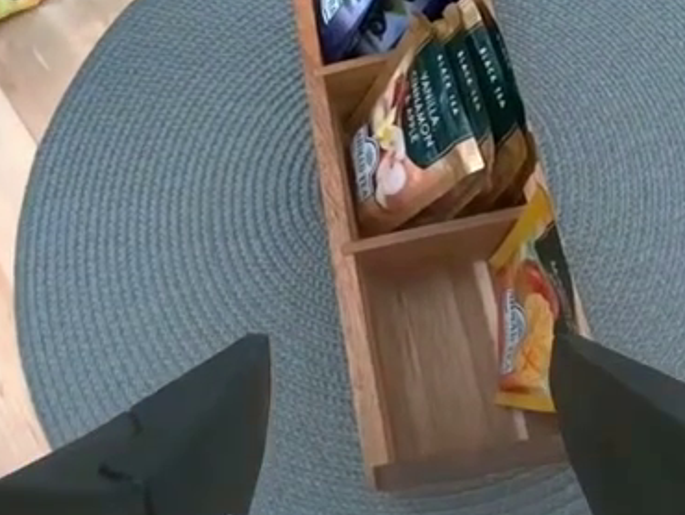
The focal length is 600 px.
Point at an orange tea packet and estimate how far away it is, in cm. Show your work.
Location: (526, 263)
Endpoints: (529, 201), (540, 410)
Apparent size = sqrt((540 - 529)^2 + (410 - 201)^2) = 209 px
Physical size ≈ 7.0 cm
Depth = focal length * physical size / apparent size = 600 * 7.0 / 209 = 20.1 cm
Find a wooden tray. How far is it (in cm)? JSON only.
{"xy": [441, 436], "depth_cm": 22.8}
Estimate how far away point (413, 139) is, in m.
0.217
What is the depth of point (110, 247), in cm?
28.8
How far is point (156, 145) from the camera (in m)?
0.302
